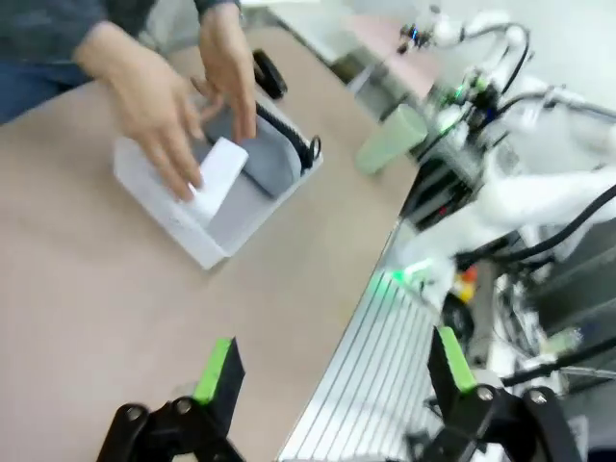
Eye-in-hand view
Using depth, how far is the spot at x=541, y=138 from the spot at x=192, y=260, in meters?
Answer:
around 2.981 meters
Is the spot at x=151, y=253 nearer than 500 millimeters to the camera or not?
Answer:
yes
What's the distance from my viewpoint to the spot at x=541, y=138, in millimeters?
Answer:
around 2383 millimeters
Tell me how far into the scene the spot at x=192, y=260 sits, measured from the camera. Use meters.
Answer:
around 0.455 meters
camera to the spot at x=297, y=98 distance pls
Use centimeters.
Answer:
around 78.2 centimeters
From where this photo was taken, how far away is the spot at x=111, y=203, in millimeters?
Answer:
around 416 millimeters
